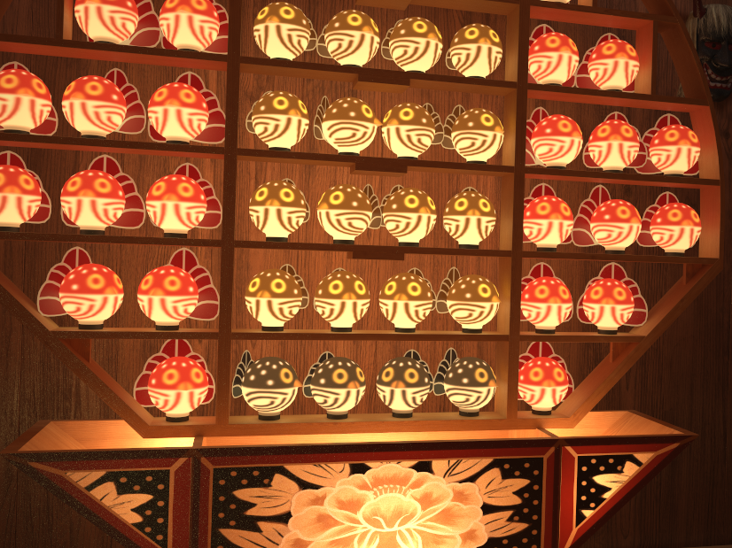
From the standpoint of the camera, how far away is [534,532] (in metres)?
1.91

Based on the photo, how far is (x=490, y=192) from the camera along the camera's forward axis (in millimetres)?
2653

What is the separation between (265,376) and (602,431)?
104 cm

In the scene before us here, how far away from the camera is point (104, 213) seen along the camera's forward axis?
6.11 ft

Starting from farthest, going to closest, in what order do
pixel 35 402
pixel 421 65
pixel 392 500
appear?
pixel 35 402 > pixel 421 65 > pixel 392 500

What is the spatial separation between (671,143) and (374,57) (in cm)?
101

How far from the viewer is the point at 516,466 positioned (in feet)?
6.22

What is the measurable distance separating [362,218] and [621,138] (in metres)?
0.74

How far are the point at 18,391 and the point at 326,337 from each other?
42.0 inches

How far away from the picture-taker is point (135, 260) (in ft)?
8.12

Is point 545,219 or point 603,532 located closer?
point 545,219

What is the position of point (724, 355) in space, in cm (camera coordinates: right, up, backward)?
(133, -30, -281)

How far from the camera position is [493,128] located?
1.99 meters

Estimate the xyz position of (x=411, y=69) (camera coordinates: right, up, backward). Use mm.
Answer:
(117, 524, -1997)

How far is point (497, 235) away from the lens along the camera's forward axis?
266cm

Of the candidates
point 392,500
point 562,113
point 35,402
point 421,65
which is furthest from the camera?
point 562,113

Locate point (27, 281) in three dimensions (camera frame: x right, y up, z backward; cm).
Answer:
(-100, -2, -243)

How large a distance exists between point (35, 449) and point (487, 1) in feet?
5.00

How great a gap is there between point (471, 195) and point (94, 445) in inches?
45.3

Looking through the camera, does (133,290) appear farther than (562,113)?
No

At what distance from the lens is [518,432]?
2160 millimetres

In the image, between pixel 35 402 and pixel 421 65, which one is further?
pixel 35 402

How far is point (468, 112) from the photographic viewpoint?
79.3 inches
